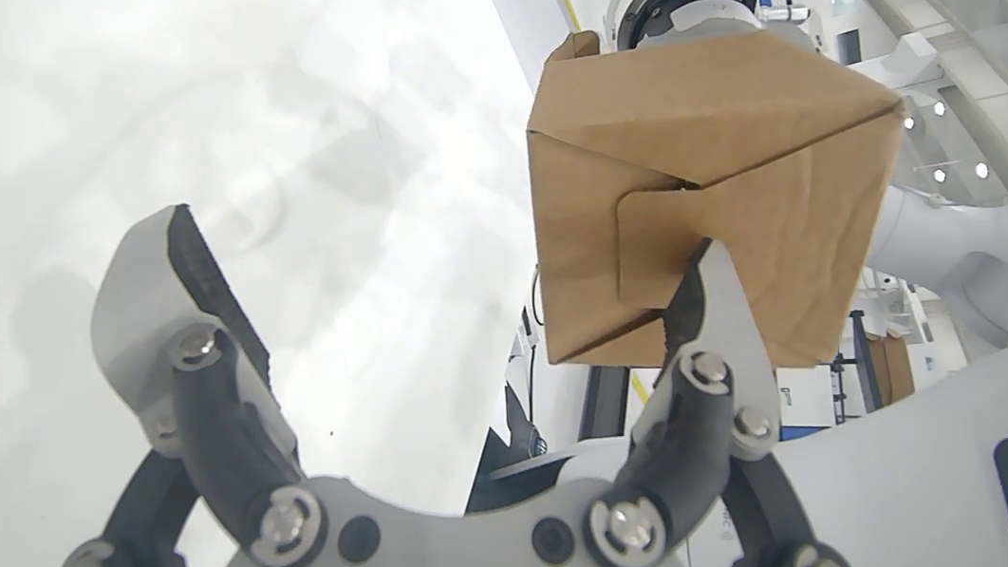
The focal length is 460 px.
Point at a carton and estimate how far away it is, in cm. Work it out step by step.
Location: (708, 205)
Edge pixels: (532, 197), (881, 200)
Size in the image = √((881 − 532)² + (200 − 197)²) = 349 px
Actual size ≈ 8.1 cm
Distance = focal length × actual size / size in the image = 460 × 8.1 / 349 = 10.7 cm
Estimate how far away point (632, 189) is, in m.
0.11
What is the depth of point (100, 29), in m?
0.23
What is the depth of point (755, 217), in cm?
11.0
